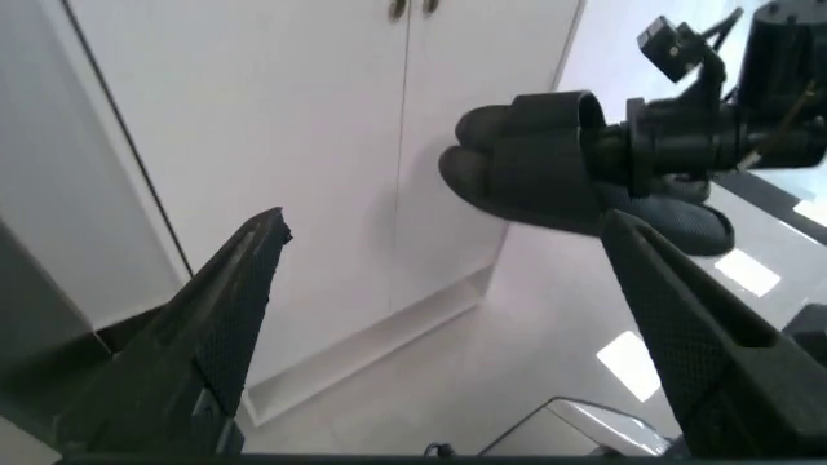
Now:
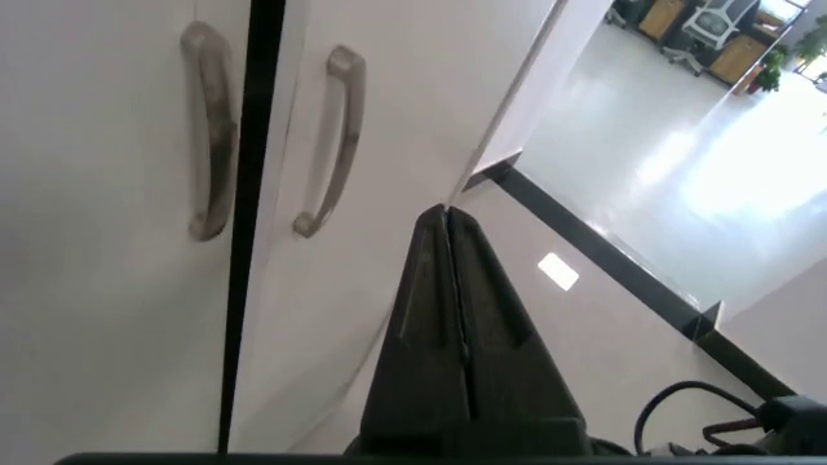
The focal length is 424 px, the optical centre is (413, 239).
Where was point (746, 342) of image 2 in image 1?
out of view
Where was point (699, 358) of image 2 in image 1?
out of view
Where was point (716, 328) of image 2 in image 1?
out of view
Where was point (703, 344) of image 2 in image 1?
out of view
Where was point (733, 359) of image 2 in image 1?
out of view
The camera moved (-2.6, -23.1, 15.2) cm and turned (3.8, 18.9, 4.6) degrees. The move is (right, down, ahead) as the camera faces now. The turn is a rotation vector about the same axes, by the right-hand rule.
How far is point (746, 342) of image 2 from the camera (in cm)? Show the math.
In image 1: out of view, so can't triangulate
Depth by eye ~ 130.0 cm
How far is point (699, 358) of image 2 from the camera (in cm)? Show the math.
In image 1: out of view, so can't triangulate
Depth by eye ~ 143.6 cm
